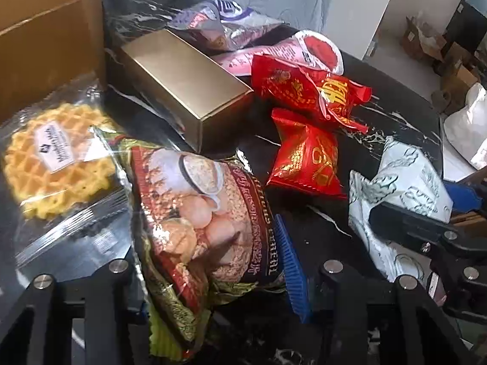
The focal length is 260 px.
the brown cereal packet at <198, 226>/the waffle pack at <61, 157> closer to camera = the brown cereal packet
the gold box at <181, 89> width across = 4.8 cm
